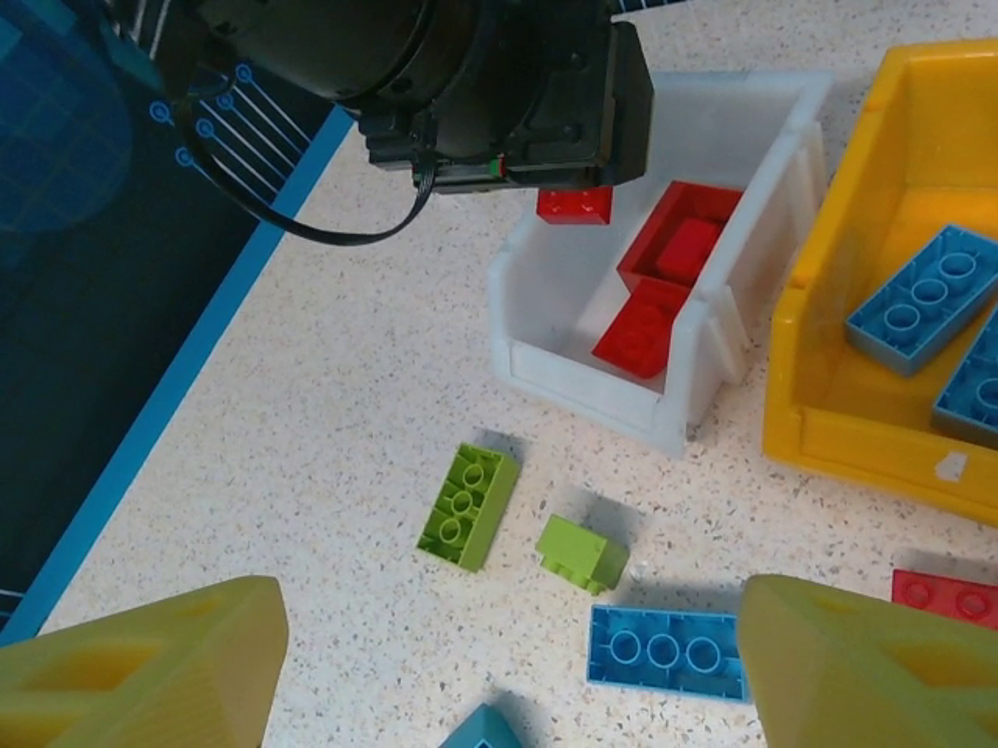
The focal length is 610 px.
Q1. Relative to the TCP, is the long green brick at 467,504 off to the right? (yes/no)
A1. No

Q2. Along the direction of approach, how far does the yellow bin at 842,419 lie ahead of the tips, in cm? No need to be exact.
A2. Approximately 14cm

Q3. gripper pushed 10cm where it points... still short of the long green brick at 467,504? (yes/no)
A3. Yes

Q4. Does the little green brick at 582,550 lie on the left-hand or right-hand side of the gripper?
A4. Right

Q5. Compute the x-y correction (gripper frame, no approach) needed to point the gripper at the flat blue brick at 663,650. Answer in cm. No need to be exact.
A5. 7cm to the right; 14cm down

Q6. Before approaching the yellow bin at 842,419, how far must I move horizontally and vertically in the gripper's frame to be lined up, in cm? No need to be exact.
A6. 13cm to the right; 4cm down

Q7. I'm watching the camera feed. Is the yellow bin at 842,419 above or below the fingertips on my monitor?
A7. Above

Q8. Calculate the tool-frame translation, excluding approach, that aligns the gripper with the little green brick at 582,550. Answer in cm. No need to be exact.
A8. 3cm to the right; 12cm down

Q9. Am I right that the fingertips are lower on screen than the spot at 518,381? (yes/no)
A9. Yes

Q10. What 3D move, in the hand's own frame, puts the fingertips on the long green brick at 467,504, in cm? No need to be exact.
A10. 2cm to the left; 14cm down; 20cm forward

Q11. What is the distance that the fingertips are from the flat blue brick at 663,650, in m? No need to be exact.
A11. Approximately 0.19m

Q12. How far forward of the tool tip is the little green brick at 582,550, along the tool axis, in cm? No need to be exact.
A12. Approximately 14cm

